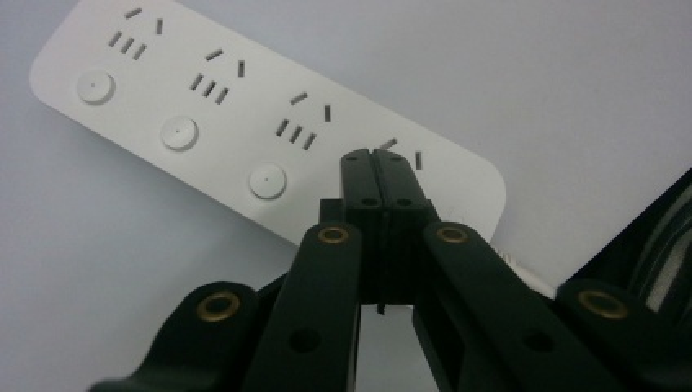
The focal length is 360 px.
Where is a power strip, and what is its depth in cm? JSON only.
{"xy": [203, 105], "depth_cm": 14.8}
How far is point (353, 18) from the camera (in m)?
0.19
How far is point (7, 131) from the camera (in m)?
0.18
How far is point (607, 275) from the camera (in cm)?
16.6
